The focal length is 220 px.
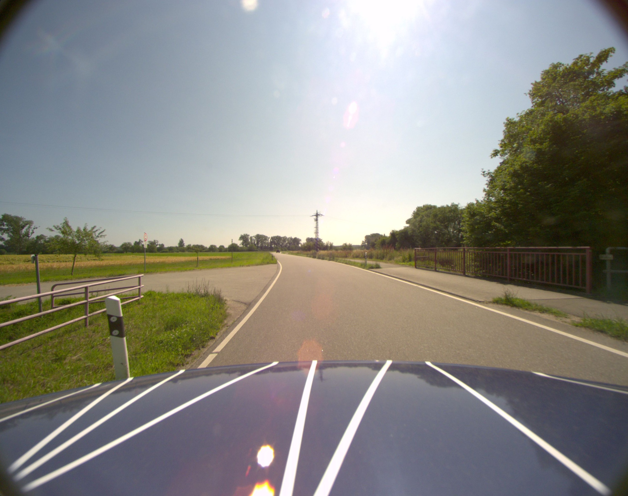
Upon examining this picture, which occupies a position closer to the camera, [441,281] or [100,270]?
[441,281]

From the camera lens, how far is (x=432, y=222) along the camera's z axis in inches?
2294

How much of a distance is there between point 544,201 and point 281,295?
384 inches

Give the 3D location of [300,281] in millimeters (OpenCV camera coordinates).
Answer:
(-755, 1546, 10991)

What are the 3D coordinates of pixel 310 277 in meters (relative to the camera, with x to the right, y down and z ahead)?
(-0.28, 1.48, 12.06)

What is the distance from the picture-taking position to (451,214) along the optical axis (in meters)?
57.1

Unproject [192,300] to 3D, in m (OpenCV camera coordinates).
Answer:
(-4.04, 1.67, 7.28)

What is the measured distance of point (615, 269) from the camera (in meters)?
8.63

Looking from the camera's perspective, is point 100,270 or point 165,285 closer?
point 165,285

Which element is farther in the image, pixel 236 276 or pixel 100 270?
pixel 100 270

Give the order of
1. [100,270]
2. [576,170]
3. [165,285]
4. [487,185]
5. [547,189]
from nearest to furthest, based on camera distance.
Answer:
1. [576,170]
2. [547,189]
3. [165,285]
4. [487,185]
5. [100,270]

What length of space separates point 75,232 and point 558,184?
28.6 meters

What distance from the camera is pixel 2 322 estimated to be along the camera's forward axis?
20.4ft

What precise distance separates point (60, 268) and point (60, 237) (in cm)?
1235

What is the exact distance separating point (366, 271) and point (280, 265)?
10.9 metres

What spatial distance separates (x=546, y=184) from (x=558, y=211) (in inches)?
61.4

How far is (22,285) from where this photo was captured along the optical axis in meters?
11.6

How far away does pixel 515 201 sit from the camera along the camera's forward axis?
8.31 meters

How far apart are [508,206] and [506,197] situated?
141 centimetres

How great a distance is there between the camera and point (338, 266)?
18.8m

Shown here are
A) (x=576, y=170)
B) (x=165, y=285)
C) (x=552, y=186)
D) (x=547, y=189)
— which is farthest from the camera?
(x=165, y=285)

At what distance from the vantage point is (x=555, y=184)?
7.81 metres

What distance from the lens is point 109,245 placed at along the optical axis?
752 inches
